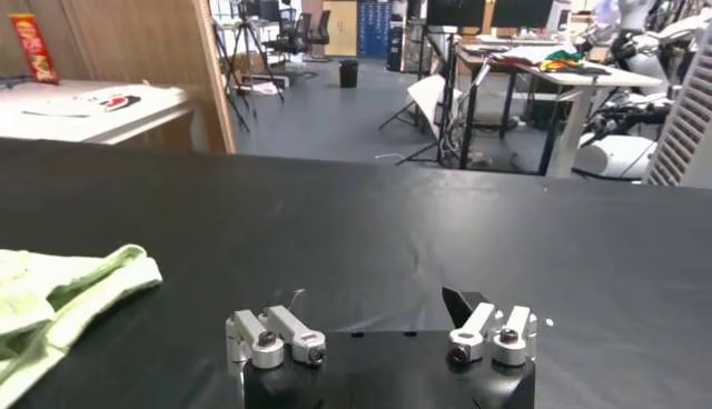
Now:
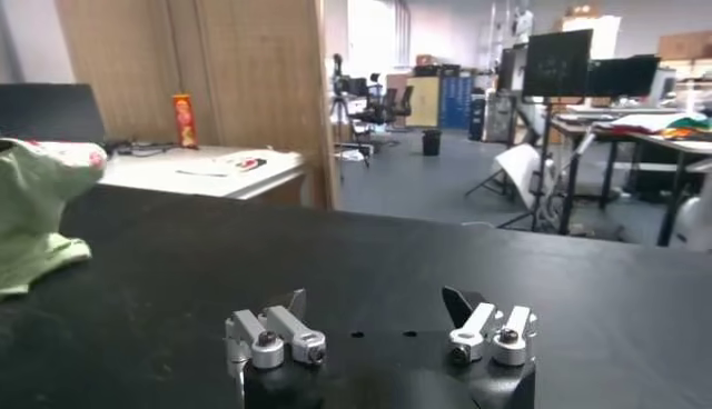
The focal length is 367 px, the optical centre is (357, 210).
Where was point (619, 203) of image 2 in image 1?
[516, 132]
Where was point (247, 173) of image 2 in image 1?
[115, 113]
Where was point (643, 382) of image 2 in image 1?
[434, 293]
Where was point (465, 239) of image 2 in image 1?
[327, 175]
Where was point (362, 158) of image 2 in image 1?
[276, 91]
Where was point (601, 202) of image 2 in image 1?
[501, 131]
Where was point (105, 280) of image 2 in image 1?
out of view
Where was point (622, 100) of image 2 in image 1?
[523, 31]
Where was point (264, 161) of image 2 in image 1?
[137, 99]
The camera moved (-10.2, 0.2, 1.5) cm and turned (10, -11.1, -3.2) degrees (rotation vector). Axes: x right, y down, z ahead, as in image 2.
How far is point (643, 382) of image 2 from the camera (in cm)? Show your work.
In image 1: (434, 293)
Lens distortion: small
Without the rotation = (434, 293) rotated by (-10, 11.1, 3.2) degrees = (512, 379)
Parallax in x = 512 - 643 = -131 px
Pixels from centre = 512 - 357 = 155 px
Depth = (focal length × move right - pixels from centre × move ahead) / parallax = (367 × (-10.2) - 155 × 1.5) / (-131) = (-3743.4 - 232.5) / (-131) = -3975.9 / (-131) = 30.4 cm
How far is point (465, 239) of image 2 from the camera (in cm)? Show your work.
In image 1: (327, 175)
Lens distortion: small
Without the rotation = (327, 175) rotated by (-10, 11.1, 3.2) degrees = (399, 240)
Parallax in x = 399 - 465 = -66 px
Pixels from centre = 399 - 357 = 42 px
Depth = (focal length × move right - pixels from centre × move ahead) / parallax = (367 × (-10.2) - 42 × 1.5) / (-66) = (-3743.4 - 63) / (-66) = -3806.4 / (-66) = 57.7 cm
